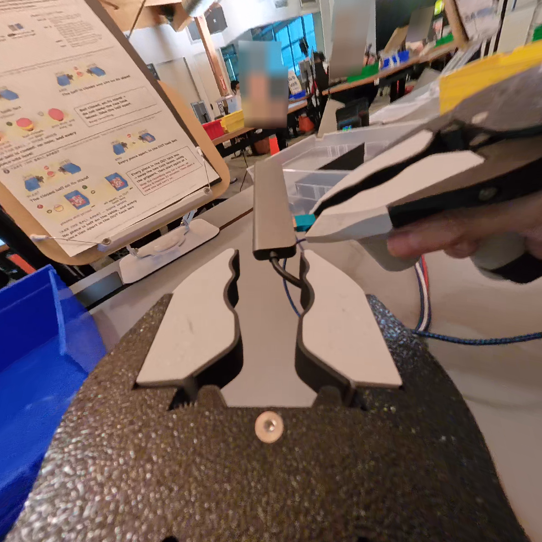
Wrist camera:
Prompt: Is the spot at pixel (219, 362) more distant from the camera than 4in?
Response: No

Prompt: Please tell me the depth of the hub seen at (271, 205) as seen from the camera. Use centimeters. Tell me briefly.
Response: From the lens, the hub seen at (271, 205) is about 16.6cm away.

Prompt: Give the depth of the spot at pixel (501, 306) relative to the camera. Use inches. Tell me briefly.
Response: In this image, the depth of the spot at pixel (501, 306) is roughly 8.2in.

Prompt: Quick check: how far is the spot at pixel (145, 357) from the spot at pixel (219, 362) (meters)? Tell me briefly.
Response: The distance from the spot at pixel (145, 357) to the spot at pixel (219, 362) is 0.022m.

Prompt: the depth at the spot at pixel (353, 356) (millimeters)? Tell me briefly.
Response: Measured from the camera, the spot at pixel (353, 356) is 68mm away.

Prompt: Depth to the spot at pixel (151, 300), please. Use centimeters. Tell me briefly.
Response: Relative to the camera, the spot at pixel (151, 300) sits at a depth of 38.7cm.

